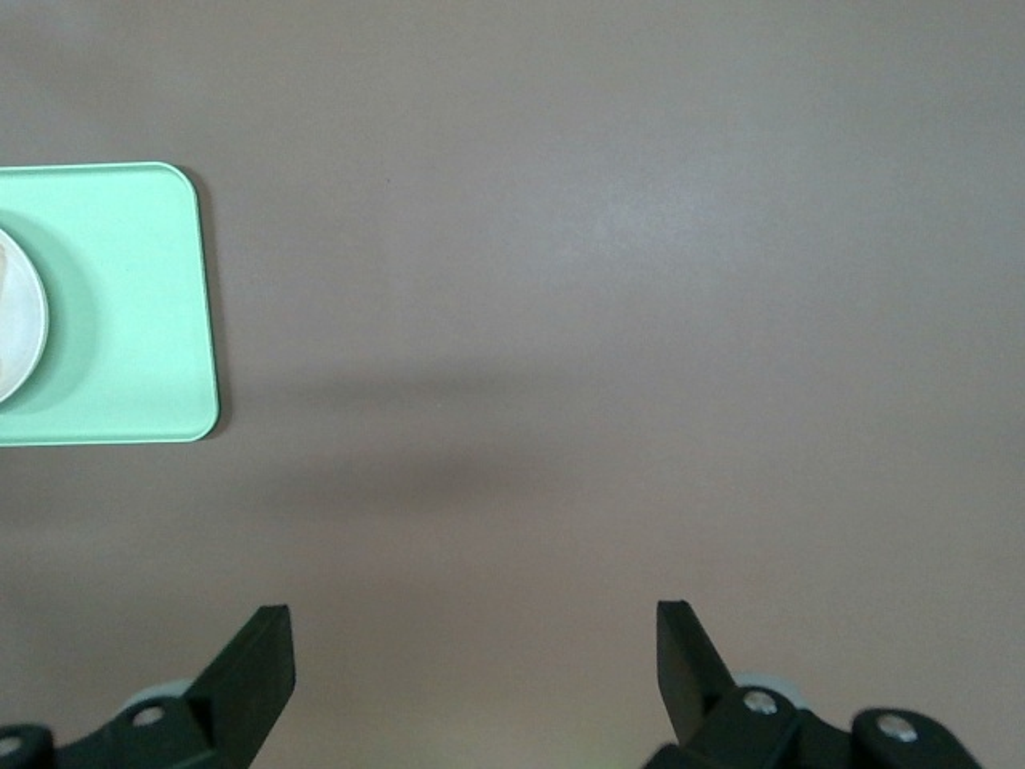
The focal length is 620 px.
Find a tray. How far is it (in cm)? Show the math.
Location: (108, 233)
Endpoints: (103, 165), (109, 442)
Apparent span = sqrt((109 - 103)**2 + (442 - 165)**2) = 277 px
Physical span ~ 26.8 cm
Depth = focal length * physical span / apparent span = 620 * 26.8 / 277 = 60.0 cm
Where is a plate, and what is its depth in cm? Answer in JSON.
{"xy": [23, 297], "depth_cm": 59.6}
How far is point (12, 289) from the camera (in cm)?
59.5
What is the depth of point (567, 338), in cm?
58.8
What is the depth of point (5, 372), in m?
0.607
